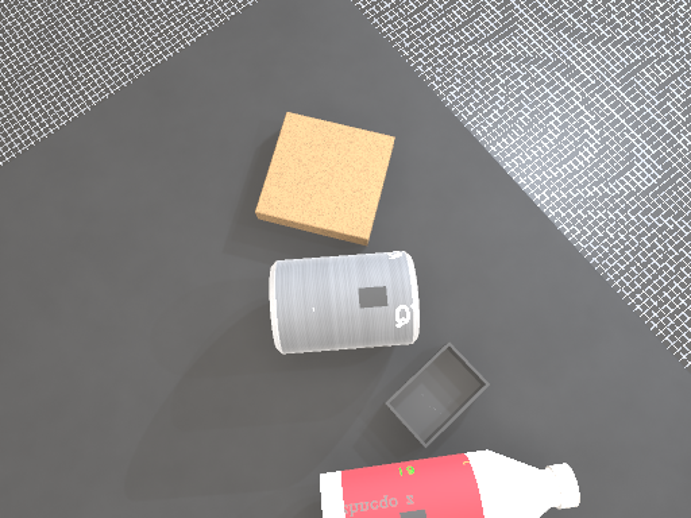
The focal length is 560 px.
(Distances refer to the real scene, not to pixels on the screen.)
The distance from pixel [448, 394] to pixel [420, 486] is 3.6 inches.
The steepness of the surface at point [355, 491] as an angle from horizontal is 40 deg.
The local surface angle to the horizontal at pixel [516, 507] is 28 deg.
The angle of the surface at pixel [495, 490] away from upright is 73 deg.
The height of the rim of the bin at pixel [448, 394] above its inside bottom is 0.7 inches.
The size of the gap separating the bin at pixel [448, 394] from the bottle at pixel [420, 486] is 0.3 inches.
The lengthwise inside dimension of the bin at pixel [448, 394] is 2.7 inches.
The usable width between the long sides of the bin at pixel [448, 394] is 1.6 inches.
